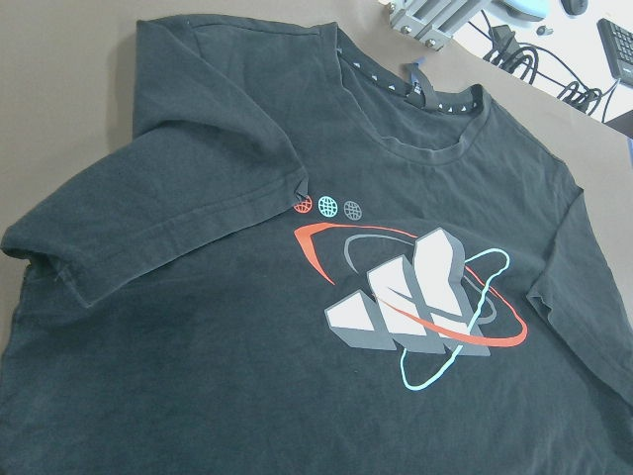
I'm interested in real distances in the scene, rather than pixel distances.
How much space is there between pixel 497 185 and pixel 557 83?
37.0 cm

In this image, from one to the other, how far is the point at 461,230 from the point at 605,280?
195mm

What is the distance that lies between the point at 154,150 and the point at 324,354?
0.178 metres

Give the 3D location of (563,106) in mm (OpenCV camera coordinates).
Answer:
(319, -174, 595)

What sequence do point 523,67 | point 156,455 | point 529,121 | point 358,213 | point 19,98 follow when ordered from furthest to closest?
point 523,67
point 529,121
point 358,213
point 19,98
point 156,455

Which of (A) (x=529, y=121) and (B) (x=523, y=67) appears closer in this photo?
(A) (x=529, y=121)

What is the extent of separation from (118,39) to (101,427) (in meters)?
0.256

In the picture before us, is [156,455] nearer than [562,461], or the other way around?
[156,455]

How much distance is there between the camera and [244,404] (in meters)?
0.291

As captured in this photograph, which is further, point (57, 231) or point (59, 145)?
point (59, 145)

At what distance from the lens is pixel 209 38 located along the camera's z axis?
0.349 metres

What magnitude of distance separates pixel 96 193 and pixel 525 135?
461 millimetres

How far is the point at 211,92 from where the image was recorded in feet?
1.016

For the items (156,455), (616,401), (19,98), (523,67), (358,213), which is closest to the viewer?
(156,455)

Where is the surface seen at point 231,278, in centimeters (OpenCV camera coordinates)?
(-5.7, 2.6, 31.0)

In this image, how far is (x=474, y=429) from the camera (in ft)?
1.232

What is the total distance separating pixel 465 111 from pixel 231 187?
11.49 inches

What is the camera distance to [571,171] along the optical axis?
56.1 cm

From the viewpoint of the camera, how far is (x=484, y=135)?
1.602ft

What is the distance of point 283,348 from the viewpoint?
31.4cm

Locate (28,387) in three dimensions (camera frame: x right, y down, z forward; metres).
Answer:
(-0.151, 0.077, 0.240)

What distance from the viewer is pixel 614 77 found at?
913 millimetres

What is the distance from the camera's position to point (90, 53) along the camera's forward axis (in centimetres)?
31.1
